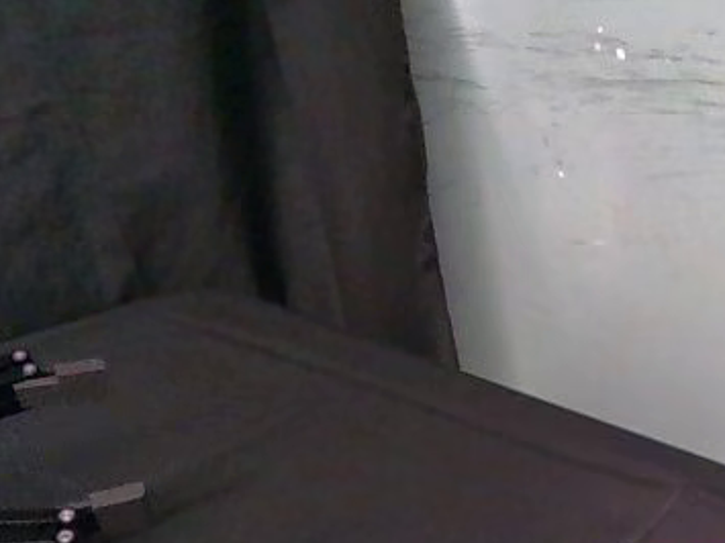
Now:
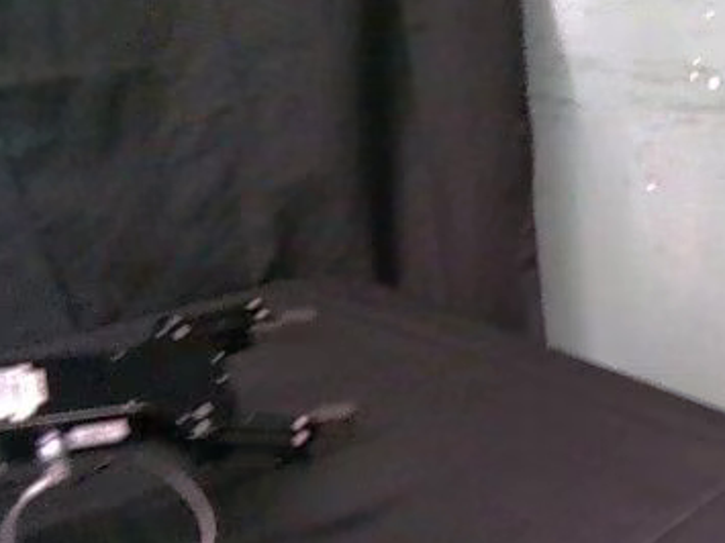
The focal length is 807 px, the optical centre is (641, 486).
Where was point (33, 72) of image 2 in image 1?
out of view
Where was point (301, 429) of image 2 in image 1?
[67, 524]
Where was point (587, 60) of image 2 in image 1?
[480, 33]
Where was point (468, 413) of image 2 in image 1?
[343, 455]
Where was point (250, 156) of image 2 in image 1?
[85, 157]
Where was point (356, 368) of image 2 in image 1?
[215, 404]
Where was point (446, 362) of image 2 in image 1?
[323, 391]
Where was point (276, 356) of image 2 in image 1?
[122, 393]
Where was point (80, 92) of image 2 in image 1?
out of view
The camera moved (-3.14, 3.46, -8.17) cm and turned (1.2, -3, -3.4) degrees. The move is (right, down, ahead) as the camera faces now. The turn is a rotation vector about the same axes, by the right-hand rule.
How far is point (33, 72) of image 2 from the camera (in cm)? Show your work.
Match in image 1: out of view, so can't triangulate
Depth by eye: about 64.1 cm
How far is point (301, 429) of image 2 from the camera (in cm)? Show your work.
Match in image 1: (67, 524)
Lens distortion: small
Without the rotation = (67, 524) rotated by (-1.2, 3, 3.4) degrees = (126, 508)
Disparity in x = 126 - 301 = -175 px
Pixels from centre = 126 - 641 = -515 px
Depth = (focal length * move right - pixels from centre * move ahead) / disparity = (807 * (-3.14) - (-515) * (-8.17)) / (-175) = (-2533.98 - 4207.55) / (-175) = -6741.53 / (-175) = 38.5 cm
